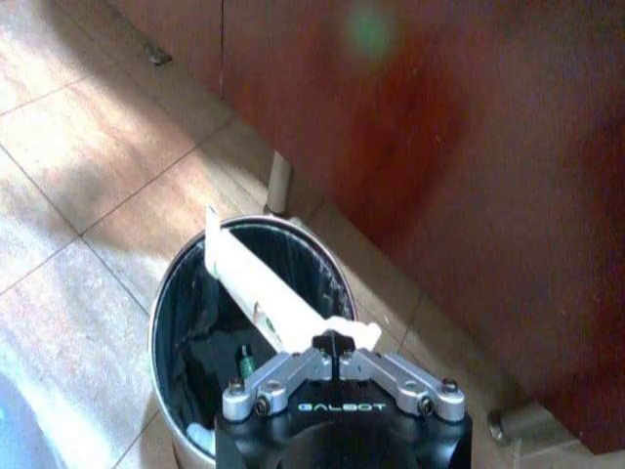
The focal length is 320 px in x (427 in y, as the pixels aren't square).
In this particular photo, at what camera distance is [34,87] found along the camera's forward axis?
796 mm

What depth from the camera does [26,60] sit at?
826 millimetres

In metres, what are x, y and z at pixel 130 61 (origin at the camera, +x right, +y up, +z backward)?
(-0.535, 0.389, -0.917)

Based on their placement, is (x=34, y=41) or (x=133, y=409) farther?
(x=34, y=41)

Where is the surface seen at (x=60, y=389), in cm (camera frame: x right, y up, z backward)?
(-43.4, -18.9, -53.9)

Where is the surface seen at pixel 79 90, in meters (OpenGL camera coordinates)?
(-0.614, 0.294, -0.827)

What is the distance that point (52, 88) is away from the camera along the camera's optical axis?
80.7 centimetres

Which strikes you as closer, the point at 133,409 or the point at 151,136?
the point at 133,409

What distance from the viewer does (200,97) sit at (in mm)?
920

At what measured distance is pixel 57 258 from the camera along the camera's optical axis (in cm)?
63.2

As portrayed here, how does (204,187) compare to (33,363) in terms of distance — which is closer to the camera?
(33,363)

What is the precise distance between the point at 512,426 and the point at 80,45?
1.28 m

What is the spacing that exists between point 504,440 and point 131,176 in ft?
3.04

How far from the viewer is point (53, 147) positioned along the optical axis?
738 mm

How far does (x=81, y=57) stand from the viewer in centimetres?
87.7

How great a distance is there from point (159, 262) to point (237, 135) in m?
0.35

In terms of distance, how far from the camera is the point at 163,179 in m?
0.77

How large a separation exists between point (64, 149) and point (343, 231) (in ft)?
2.21

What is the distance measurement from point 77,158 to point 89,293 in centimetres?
27.8

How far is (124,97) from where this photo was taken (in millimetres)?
855

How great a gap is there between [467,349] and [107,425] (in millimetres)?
723
